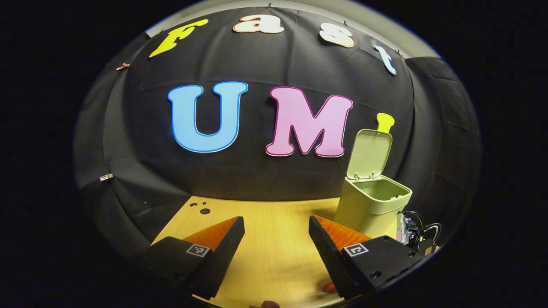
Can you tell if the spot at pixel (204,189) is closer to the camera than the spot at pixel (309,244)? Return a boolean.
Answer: False
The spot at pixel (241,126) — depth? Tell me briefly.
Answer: Around 492 millimetres.
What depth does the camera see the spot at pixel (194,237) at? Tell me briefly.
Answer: Estimated at 85 millimetres.
